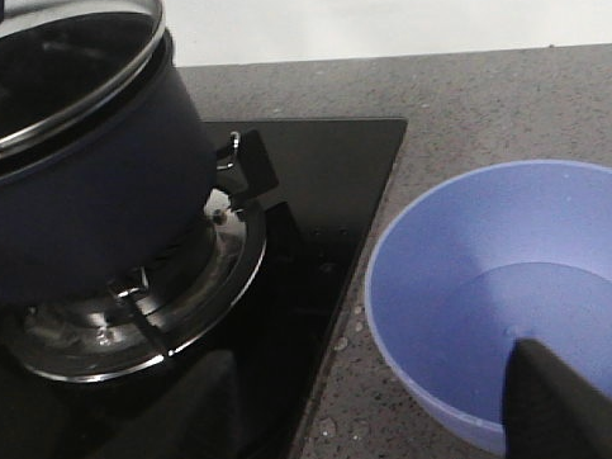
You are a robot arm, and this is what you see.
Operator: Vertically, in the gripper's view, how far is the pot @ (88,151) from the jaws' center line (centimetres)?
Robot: 0.3 cm up
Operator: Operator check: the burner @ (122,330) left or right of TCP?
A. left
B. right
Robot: A
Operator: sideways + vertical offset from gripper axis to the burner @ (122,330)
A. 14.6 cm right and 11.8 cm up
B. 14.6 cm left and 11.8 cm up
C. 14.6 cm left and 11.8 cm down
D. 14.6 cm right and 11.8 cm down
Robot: C
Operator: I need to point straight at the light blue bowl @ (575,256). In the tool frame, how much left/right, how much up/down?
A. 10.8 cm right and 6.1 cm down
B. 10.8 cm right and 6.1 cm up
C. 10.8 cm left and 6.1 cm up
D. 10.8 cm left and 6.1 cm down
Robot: A
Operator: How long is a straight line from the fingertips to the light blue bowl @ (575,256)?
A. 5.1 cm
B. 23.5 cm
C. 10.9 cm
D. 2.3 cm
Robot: B
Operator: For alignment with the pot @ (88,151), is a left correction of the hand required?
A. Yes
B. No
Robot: A
